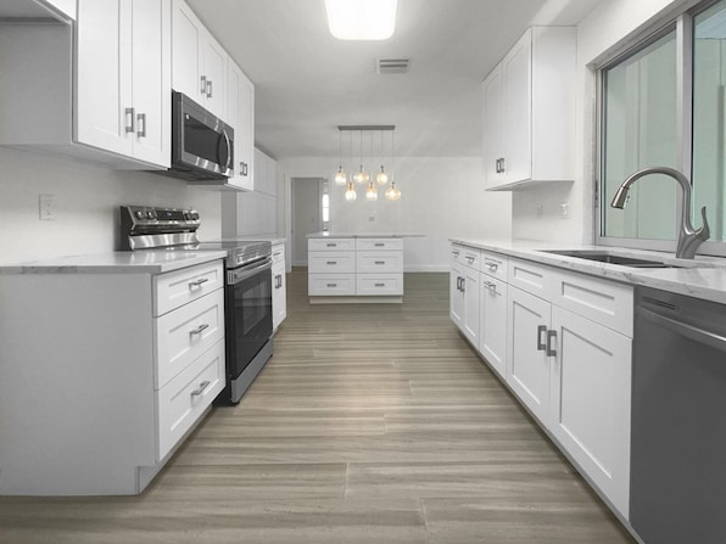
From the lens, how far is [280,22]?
3.26 meters

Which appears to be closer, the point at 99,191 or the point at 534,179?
the point at 99,191

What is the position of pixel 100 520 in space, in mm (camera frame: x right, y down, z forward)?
(-853, 808, 1688)

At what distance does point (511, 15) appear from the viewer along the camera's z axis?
318 centimetres

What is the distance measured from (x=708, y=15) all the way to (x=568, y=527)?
2295 millimetres

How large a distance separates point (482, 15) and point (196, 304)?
245 centimetres

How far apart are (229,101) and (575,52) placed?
8.14 ft

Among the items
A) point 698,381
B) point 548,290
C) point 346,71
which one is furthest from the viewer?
point 346,71

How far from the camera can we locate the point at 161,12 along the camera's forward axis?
2.57m

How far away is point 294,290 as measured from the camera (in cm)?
769

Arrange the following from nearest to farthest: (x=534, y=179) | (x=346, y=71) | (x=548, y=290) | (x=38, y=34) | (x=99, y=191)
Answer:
(x=38, y=34), (x=548, y=290), (x=99, y=191), (x=534, y=179), (x=346, y=71)

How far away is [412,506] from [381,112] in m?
4.98

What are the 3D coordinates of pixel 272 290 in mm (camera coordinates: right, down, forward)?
(-718, 144, 4078)

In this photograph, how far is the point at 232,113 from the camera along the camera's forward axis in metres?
3.94

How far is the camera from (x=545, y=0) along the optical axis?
2.98m

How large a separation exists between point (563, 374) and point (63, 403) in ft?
6.02

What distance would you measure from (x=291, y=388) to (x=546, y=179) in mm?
2177

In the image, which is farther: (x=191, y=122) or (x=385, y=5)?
(x=191, y=122)

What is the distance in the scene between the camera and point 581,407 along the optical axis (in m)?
1.80

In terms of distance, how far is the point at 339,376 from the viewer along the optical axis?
3.29 m

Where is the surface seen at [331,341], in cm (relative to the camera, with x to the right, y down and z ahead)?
(-26, 58, 430)

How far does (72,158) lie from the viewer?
225cm

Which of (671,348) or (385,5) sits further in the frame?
(385,5)
